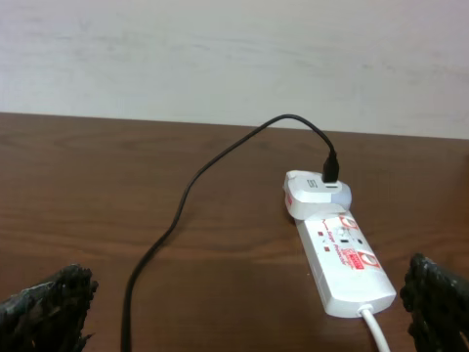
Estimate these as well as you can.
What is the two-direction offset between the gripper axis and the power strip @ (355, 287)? 10.0 cm to the right; 13.0 cm down
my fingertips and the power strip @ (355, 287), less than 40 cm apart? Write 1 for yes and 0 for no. 1
